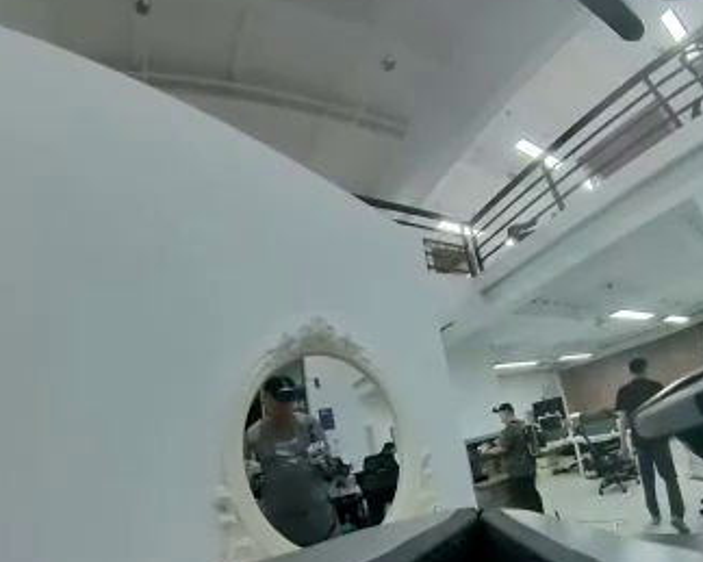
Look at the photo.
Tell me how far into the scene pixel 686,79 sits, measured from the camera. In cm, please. around 162.6 cm
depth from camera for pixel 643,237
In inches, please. around 79.5 in
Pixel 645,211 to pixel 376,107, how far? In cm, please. around 401.4 cm
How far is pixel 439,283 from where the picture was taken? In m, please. around 3.644 m
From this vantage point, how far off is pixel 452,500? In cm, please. around 86.0 cm
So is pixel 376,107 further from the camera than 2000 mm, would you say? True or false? true
